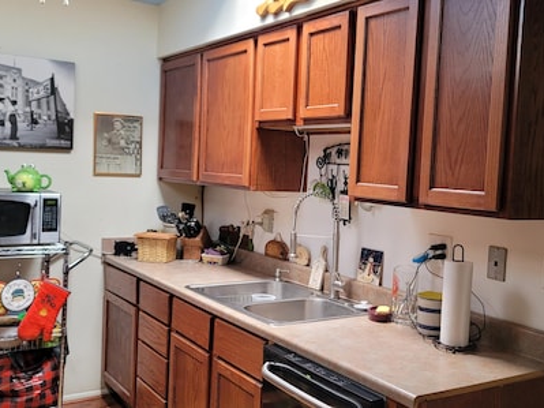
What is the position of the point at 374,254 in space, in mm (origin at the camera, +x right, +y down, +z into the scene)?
(447, 221, 2608)

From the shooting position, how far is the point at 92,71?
146 inches

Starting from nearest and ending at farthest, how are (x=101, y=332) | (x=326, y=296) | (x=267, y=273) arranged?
(x=326, y=296)
(x=267, y=273)
(x=101, y=332)

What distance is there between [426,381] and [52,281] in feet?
7.39

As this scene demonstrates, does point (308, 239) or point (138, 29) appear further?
point (138, 29)

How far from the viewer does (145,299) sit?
3.24 metres

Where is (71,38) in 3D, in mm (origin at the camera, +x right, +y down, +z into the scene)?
(-1171, -969, 3639)

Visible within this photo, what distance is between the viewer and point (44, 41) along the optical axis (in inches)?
140

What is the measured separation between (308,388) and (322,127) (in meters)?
1.17

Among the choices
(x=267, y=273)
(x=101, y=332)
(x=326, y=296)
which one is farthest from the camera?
(x=101, y=332)

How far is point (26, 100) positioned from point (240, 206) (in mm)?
1336

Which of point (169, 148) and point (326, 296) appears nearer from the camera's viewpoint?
point (326, 296)

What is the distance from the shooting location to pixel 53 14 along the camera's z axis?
11.8ft

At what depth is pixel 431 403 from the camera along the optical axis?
1.57 m

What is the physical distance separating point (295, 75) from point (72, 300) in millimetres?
2071

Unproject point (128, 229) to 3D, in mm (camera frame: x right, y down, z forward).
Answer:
(-902, 164, 3896)

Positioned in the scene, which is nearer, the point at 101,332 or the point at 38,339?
the point at 38,339

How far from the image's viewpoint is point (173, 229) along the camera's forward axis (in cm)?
387

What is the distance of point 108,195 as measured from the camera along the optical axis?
12.5 feet

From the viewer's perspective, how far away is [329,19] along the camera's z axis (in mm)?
2429

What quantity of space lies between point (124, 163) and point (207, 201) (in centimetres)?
58

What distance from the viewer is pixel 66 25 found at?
3619 millimetres

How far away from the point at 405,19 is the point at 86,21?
231 cm
